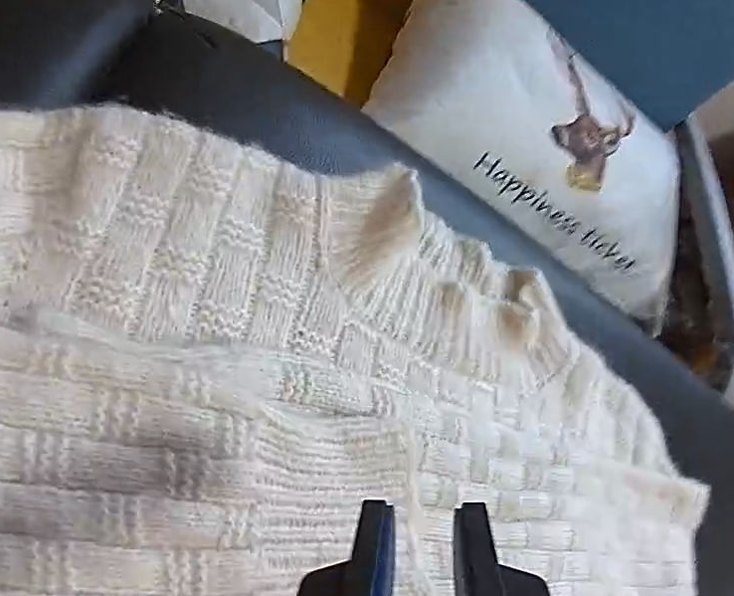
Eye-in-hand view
Range to the surface at (x=252, y=590) in centimetres?
Answer: Estimated at 17.4 cm.
How far back from the lens is the surface at (x=568, y=353) in centimetres?
Answer: Around 33.8 cm.
How far does the camera sit from the surface at (x=466, y=89) in centimetres?
Answer: Close to 61.7 cm.
What's the length of the vector from the surface at (x=568, y=353) to the surface at (x=466, y=89) in centimetres?
Answer: It's about 37.8 cm.
How far does the surface at (x=52, y=141) lie from the point of view of this shot in centimetres?
Answer: It's about 19.2 cm away.
When you look at this photo, can you tell me which of the two, the surface at (x=208, y=449) or the surface at (x=271, y=326), is positioned farther away from the camera that took it?
Answer: The farther one is the surface at (x=271, y=326).
camera to the surface at (x=311, y=104) distance pls
Measure in centimetres.
Answer: Depth: 31.1 cm.
